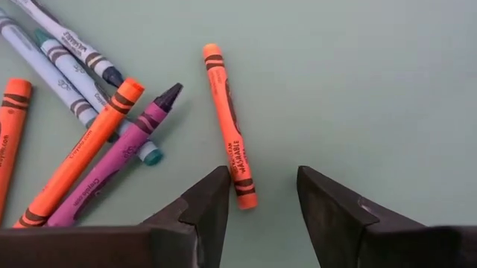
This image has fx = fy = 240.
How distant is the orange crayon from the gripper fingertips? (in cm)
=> 3.0 cm
